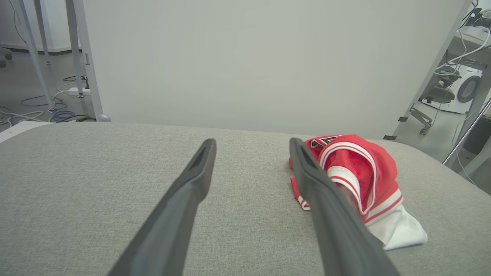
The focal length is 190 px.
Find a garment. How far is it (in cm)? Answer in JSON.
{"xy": [357, 163], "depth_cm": 22.9}
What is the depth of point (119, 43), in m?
0.566
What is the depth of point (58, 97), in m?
1.278
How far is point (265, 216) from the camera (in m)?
0.254
